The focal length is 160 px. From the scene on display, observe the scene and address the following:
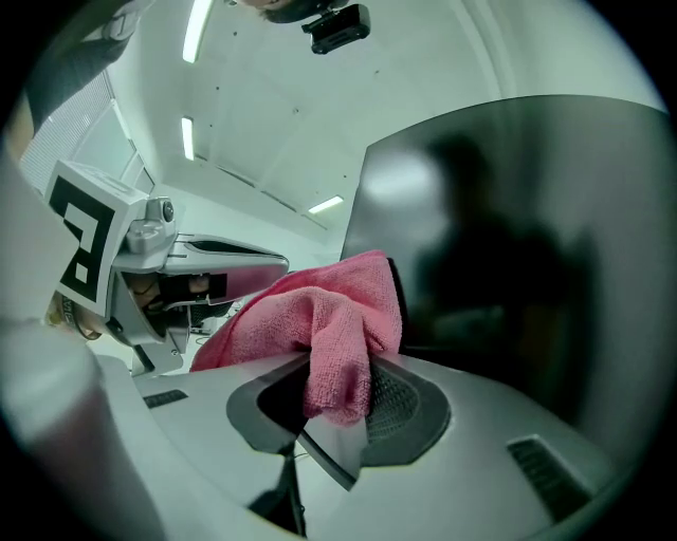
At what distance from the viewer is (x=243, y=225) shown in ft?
12.164

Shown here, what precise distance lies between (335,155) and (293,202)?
235.4 centimetres

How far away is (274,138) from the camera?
2380 millimetres

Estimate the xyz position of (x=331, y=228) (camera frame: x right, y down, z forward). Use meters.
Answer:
(-0.298, -1.444, 5.420)

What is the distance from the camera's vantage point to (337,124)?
74.79 inches

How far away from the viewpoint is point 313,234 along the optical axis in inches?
202.32

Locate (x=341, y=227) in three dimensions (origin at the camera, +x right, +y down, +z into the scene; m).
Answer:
(0.029, -1.408, 5.155)

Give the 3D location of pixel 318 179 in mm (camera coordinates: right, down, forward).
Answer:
(-475, -2041, 3276)

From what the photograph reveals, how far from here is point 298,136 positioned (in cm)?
225.7

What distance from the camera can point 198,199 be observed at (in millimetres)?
2944

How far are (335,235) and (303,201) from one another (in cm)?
159.8

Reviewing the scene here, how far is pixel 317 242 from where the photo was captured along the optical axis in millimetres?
5221

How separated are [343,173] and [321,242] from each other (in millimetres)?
2658

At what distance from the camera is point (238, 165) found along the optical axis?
3246 millimetres

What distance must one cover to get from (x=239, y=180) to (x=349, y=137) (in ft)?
10.687

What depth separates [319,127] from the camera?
2013 millimetres
